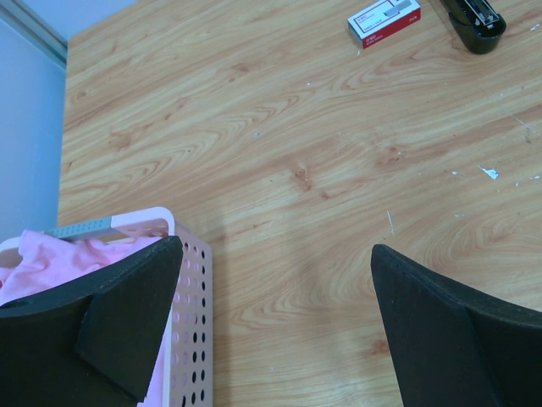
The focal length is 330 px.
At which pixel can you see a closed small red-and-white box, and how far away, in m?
[383, 21], 0.354 m

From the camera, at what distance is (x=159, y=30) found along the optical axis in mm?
501

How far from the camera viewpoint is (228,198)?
35.8 cm

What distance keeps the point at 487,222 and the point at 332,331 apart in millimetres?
157

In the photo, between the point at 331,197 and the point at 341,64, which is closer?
the point at 331,197

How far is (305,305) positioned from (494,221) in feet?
0.568

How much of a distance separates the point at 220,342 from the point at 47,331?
26.2 cm

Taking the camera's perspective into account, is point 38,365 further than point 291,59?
No

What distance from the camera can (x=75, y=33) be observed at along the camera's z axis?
0.574 m

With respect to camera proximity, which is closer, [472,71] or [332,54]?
[472,71]

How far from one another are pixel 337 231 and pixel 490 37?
0.738 ft

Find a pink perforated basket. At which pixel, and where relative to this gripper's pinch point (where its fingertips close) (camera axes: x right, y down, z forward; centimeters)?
(193, 288), offset (-7.1, 5.3, 13.8)

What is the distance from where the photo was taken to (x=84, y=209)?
0.422 m

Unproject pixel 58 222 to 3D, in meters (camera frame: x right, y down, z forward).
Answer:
(-0.287, 0.021, 0.430)

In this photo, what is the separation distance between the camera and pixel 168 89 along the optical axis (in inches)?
17.65

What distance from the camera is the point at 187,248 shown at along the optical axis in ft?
0.953

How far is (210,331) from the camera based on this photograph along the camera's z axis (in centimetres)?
30.1

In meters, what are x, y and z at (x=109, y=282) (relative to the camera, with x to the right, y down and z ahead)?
(-0.047, 0.021, 0.092)

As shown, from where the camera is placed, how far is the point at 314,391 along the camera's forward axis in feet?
0.880
